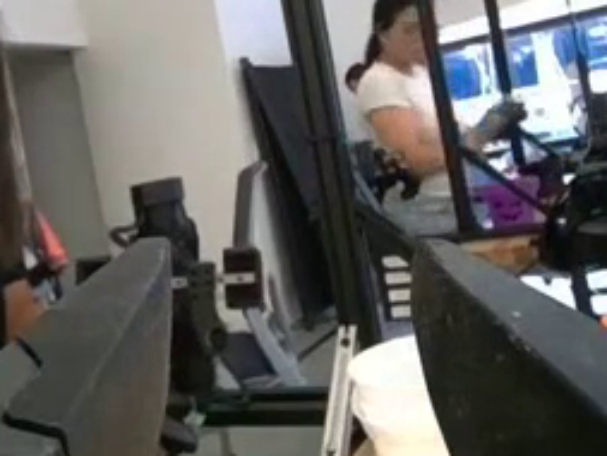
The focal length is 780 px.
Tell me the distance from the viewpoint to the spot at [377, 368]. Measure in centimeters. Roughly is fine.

69

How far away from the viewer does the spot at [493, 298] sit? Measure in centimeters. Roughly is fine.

9

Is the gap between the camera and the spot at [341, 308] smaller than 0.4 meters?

No

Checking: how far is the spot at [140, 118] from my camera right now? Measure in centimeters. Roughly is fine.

407

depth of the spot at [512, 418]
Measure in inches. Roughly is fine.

3

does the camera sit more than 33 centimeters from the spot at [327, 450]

Yes

